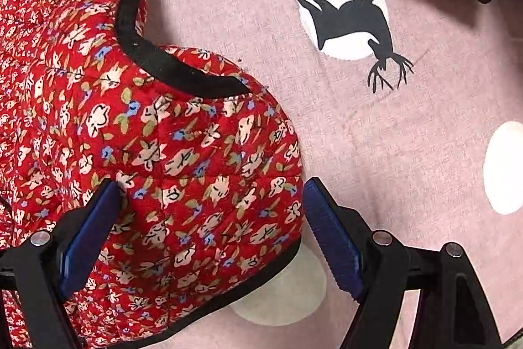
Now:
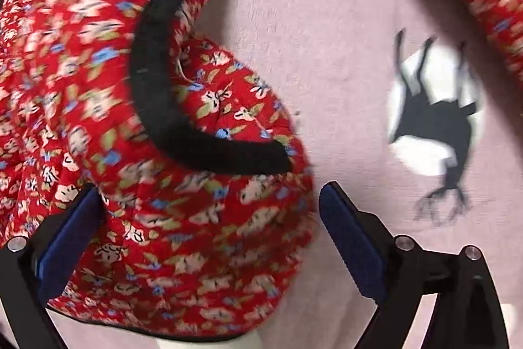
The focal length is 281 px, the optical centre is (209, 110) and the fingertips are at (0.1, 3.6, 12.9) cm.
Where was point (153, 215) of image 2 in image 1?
[178, 154]
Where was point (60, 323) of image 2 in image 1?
[146, 347]
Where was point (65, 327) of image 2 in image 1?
out of view
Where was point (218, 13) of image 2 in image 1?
[158, 26]
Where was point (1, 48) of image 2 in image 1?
[0, 133]
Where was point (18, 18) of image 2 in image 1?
[4, 102]
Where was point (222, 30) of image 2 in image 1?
[166, 37]
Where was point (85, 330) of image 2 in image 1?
[171, 342]
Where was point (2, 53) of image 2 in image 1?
[3, 137]
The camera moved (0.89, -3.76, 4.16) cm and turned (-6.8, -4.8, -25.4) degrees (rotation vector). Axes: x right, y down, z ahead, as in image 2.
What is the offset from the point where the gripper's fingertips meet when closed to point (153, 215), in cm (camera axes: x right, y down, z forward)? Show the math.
In image 1: (178, 154)
Lens distortion: small
With the camera's turn undone = (178, 154) rotated by (6.8, 4.8, 25.4) degrees = (193, 109)
Parallax in y = 109 - 215 = -106 px
Pixels from centre = 109 - 110 = -1 px
Depth = (focal length * move down - pixels from centre * move ahead) / parallax = (281 * (-3.76) - (-1) * 4.16) / (-106) = (-1056.56 - (-4.16)) / (-106) = -1052.4 / (-106) = 9.9 cm
Right of the camera: about -2.1 cm
Down from the camera: about 4.0 cm
Offset = (right, down, depth) - fingertips = (-2.1, 4.0, 9.9) - (0.1, 3.6, 12.9) = (-2.2, 0.4, -3.0) cm
Between the fingers? maybe
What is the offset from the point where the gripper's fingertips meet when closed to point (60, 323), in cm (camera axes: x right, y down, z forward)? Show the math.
In image 1: (146, 347)
Lens distortion: too large to triangulate
Depth by eye: about 16.9 cm
Right of the camera: about -13.3 cm
Down from the camera: about 19.0 cm
Offset = (right, down, depth) - fingertips = (-13.3, 19.0, 16.9) - (0.1, 3.6, 12.9) = (-13.4, 15.4, 4.0) cm
Between the fingers? no
